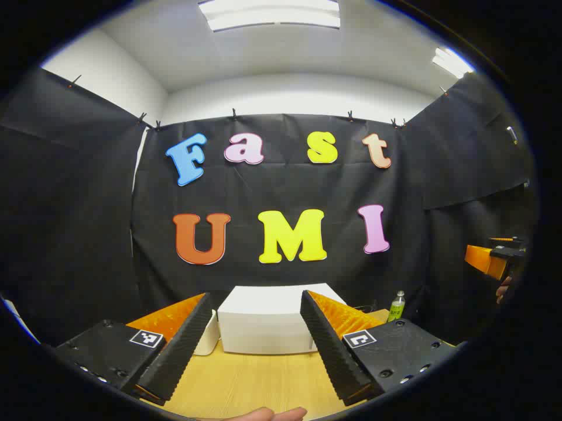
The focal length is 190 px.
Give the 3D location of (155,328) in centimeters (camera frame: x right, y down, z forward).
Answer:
(-7.0, 7.9, 6.9)

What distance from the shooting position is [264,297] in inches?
22.69

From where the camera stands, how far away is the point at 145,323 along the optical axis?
0.071 meters

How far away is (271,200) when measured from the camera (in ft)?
3.017

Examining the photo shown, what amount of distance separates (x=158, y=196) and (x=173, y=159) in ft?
0.837

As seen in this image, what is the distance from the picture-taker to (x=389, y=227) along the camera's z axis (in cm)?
90.8

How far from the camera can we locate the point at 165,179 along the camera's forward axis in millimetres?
884

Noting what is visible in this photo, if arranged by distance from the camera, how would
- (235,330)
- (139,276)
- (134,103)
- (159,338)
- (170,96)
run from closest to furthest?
(159,338), (235,330), (139,276), (134,103), (170,96)

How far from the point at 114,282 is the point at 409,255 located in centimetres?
152.0

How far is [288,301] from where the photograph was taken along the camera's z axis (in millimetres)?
544

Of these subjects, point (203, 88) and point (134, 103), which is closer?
point (134, 103)

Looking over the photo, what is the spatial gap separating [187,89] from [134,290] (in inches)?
76.57

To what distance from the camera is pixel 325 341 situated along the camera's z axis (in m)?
0.077

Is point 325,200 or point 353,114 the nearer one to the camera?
point 325,200

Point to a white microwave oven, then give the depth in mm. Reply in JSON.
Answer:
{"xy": [265, 318], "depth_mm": 436}

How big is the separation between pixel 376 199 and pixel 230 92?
4.969 ft

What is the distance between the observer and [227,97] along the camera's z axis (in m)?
1.305

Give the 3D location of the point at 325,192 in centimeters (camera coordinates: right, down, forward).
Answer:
(23.1, -10.8, 95.0)
